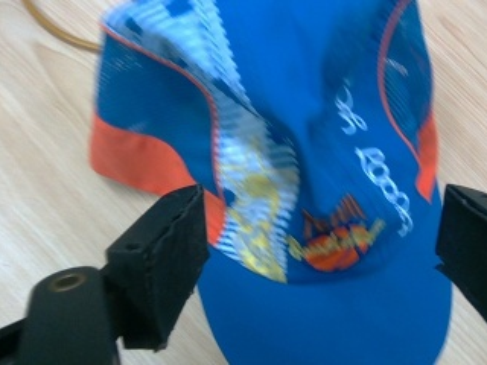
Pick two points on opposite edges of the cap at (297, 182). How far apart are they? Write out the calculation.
True size ~ 17.7 cm
Opposite edges: (125, 182), (434, 182)
Apparent size = 434 - 125 = 309 px
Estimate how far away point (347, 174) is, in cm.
14.3
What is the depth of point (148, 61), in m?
0.142
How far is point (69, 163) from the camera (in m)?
0.202
